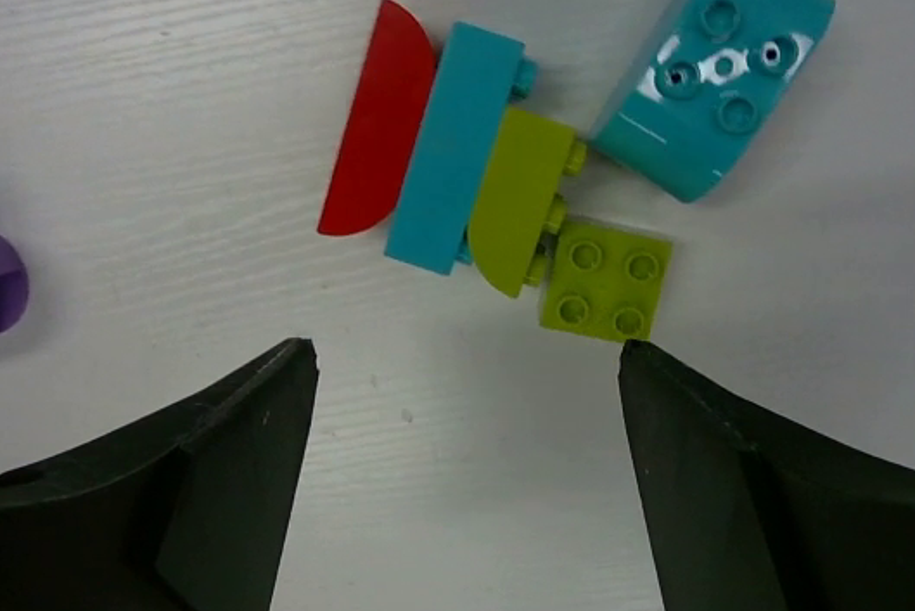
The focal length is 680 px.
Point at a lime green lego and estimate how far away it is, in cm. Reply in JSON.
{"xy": [518, 206], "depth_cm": 17.5}
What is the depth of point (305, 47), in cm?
20.2
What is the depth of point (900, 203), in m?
0.197
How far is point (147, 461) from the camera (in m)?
0.081
